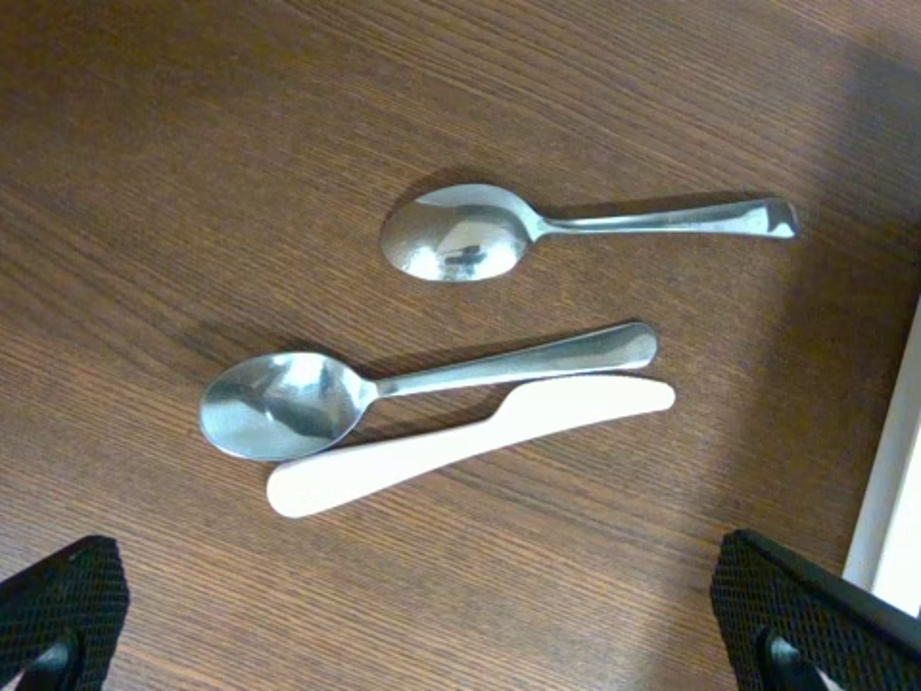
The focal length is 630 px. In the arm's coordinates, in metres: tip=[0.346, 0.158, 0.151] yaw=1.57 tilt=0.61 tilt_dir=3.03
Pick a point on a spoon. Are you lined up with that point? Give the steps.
Spoon: at (457, 237)
Going straight down, the gripper lands at: (389, 488)
Gap right in the picture ≈ 0.027 m
Gap up in the picture ≈ 0.105 m
Picture right, in the arm's axes = (cos(yaw), sin(yaw)) = (cos(1.57), sin(1.57)) = (0.001, 1.000)
Picture up, in the arm's axes = (-sin(yaw), cos(yaw)) = (-1.000, 0.001)
Move = gap right × picture right + gap up × picture up = 0.027 × (0.001, 1.000) + 0.105 × (-1.000, 0.001) = (-0.105, 0.027) m
Target = tip + move = (0.346, 0.158) + (-0.105, 0.027) = (0.241, 0.185) m
Length of the move = √((-0.105)² + 0.027²) = 0.108 m
Lined up (within 0.02 m)? 0.108 ≥ 0.02, so no
